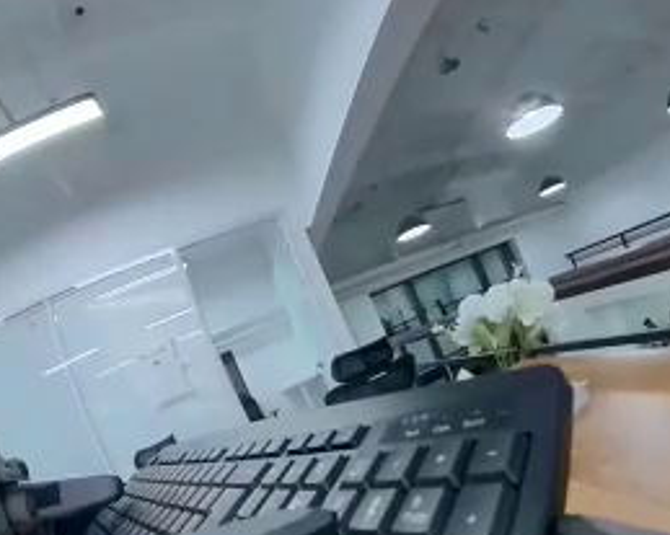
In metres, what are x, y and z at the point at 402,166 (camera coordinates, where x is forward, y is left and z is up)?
(5.915, -0.982, 1.562)

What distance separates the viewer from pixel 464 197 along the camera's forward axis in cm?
624.3

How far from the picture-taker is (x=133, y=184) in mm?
3356

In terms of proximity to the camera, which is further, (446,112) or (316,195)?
(446,112)

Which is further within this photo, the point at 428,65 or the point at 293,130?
the point at 428,65

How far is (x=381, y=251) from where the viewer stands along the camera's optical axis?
627.7 cm

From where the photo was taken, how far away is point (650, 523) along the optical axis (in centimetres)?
26.4

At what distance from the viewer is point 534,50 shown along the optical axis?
398.7 centimetres

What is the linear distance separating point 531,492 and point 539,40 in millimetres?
5087

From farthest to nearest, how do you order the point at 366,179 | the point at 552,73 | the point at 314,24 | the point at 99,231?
the point at 366,179
the point at 552,73
the point at 99,231
the point at 314,24

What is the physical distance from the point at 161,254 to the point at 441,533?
3.528 meters

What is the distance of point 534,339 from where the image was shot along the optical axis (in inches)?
19.35

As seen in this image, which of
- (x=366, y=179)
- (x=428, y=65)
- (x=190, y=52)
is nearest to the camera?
(x=190, y=52)

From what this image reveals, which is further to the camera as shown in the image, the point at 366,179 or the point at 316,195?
the point at 366,179

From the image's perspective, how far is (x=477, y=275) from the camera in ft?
23.067

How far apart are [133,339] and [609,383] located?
3.280 meters

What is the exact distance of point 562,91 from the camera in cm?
499.7

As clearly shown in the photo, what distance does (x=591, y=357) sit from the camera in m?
0.866

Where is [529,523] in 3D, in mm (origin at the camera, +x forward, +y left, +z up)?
(72, -43, -61)

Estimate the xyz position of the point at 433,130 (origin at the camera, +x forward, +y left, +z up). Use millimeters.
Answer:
(5217, -1285, 1928)

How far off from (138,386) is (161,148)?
6.567 feet

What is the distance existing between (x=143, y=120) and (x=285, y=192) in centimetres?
137.6

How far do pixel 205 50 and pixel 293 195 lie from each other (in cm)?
139.2
